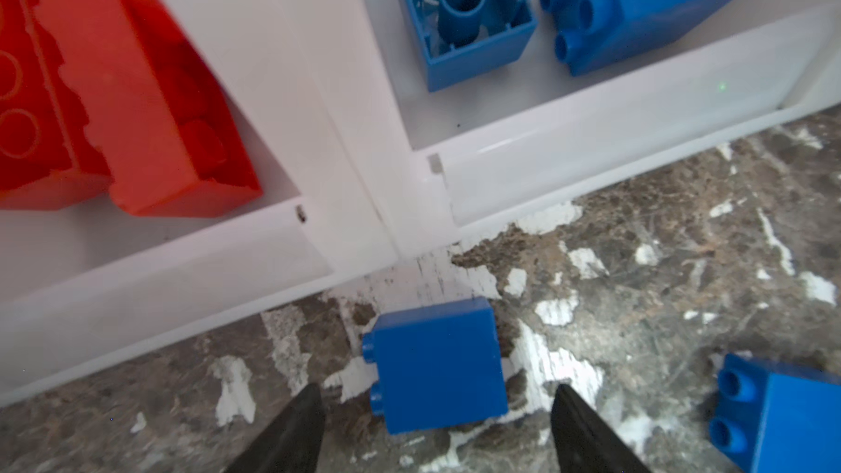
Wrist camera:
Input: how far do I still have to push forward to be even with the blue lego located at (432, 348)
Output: 0.009 meters
